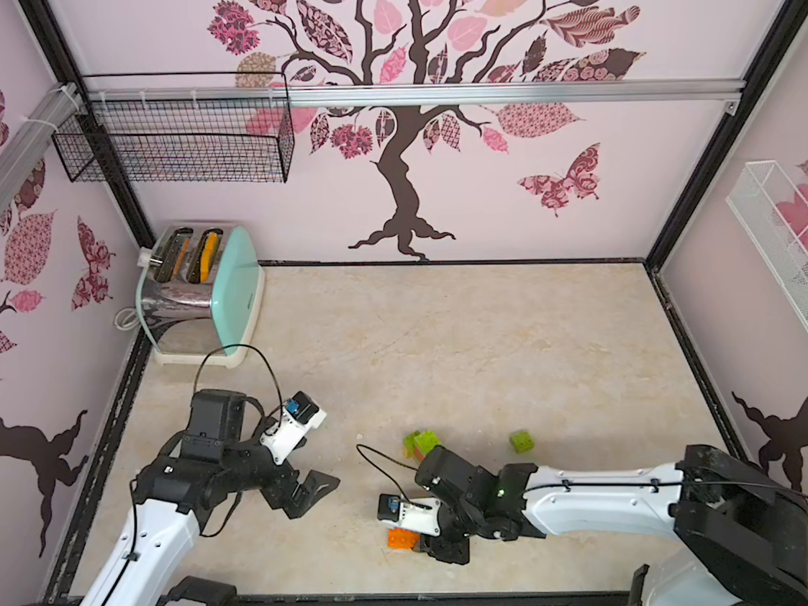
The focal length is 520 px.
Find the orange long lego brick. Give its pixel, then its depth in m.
(398, 538), 0.832 m
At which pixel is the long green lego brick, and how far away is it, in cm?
(419, 445), 82.0 cm
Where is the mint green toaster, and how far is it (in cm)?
(201, 288), 95.1 cm
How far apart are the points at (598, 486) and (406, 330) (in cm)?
61.6
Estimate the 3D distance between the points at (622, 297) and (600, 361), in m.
0.205
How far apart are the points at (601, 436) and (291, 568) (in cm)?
59.1
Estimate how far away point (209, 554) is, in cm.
83.4
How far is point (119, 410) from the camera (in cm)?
104.9
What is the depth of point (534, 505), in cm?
58.4
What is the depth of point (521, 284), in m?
1.207
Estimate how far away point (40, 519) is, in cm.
84.8
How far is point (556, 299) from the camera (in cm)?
117.6
